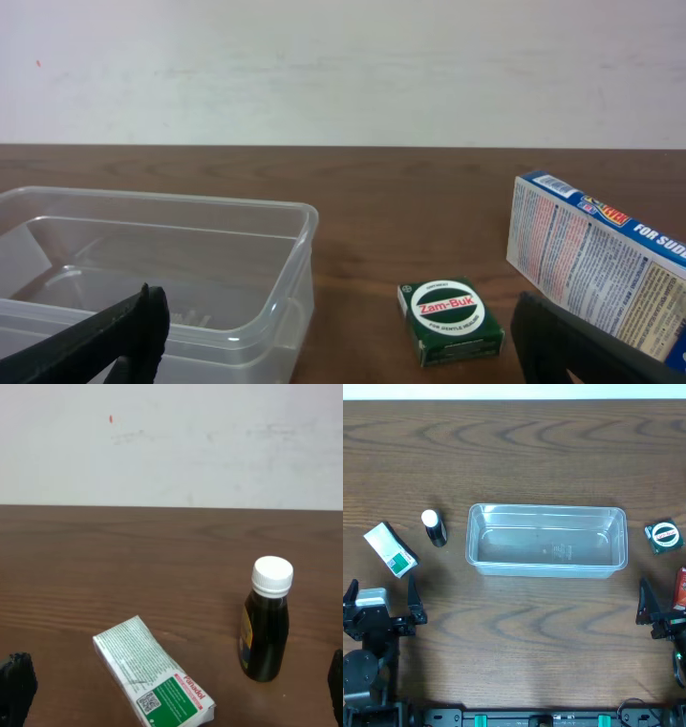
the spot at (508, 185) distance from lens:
479mm
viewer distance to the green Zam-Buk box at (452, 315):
266mm
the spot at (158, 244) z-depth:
330mm
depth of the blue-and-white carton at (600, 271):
248mm
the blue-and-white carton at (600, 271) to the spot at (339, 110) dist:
434mm
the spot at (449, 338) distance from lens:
251mm
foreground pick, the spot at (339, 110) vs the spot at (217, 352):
the spot at (217, 352)
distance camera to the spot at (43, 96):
679mm
